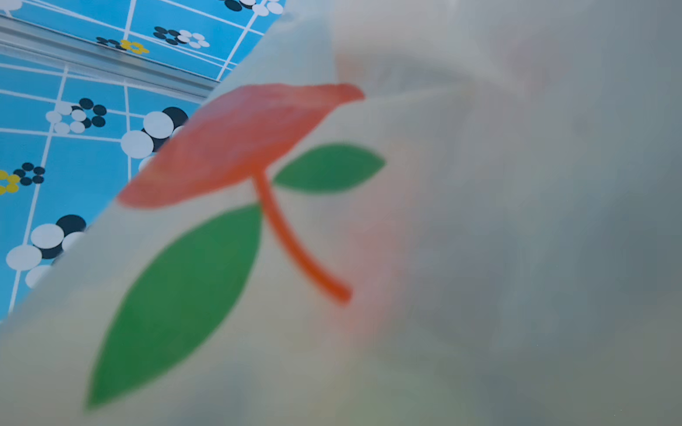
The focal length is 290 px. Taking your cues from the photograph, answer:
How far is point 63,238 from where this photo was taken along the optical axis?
0.489m

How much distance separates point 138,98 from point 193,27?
0.198 meters

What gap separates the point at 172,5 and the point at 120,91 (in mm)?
225

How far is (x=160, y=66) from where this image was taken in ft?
1.713

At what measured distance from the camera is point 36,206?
1.545ft

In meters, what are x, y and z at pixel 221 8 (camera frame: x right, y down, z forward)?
(-0.153, -0.247, 0.374)

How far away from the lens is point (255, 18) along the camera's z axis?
38.4 centimetres

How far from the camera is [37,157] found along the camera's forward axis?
1.540ft

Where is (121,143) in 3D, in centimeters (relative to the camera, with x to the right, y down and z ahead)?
(-37.6, -11.4, 52.4)

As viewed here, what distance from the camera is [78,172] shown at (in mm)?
495

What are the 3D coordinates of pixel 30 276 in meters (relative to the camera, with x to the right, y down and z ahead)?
(-0.459, 0.087, 0.472)

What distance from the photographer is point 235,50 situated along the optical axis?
1.520 feet

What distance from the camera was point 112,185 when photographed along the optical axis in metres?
0.519

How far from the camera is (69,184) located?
1.609 feet

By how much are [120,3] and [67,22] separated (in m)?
0.111
